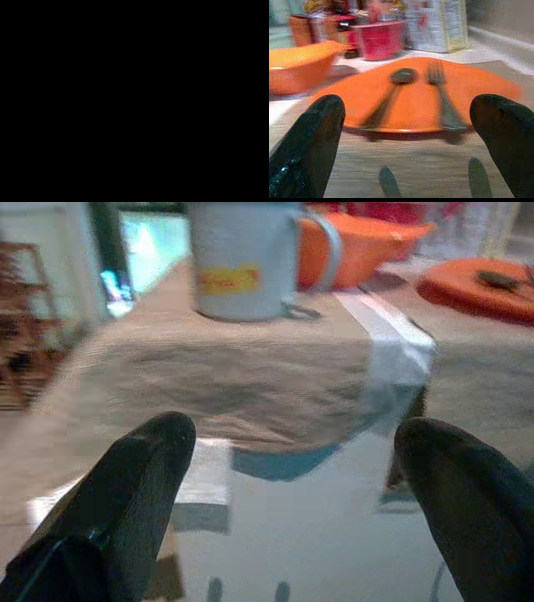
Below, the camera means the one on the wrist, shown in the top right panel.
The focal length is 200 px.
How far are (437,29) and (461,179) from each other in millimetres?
348

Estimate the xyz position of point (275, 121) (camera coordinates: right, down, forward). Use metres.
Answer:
(-0.143, 0.026, 0.230)

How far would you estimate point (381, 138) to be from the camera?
0.18 metres

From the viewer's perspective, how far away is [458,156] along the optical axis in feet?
0.57

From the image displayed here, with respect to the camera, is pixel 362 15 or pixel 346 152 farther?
pixel 362 15

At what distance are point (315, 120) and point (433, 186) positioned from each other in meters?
0.15

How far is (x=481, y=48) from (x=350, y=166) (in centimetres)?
40.8

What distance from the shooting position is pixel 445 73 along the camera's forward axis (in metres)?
0.29

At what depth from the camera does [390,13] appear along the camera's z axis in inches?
16.94

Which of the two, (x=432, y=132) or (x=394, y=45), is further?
(x=394, y=45)

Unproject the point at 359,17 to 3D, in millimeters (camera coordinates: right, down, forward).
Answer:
(-109, -213, 523)

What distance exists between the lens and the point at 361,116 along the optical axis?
199 millimetres

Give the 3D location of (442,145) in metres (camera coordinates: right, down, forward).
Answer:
(0.033, 0.038, 0.171)

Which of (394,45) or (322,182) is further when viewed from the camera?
(394,45)

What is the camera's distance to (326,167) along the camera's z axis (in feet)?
0.26

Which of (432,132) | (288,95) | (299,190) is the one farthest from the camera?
(288,95)

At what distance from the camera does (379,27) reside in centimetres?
42.7

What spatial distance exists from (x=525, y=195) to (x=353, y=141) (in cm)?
14.0

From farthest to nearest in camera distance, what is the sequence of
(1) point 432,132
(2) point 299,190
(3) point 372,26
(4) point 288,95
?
(3) point 372,26
(4) point 288,95
(1) point 432,132
(2) point 299,190

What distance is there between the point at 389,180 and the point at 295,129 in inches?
5.58

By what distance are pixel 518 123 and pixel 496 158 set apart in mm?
23

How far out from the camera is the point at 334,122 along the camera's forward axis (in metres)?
0.09

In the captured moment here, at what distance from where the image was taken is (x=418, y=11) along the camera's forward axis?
47.1cm
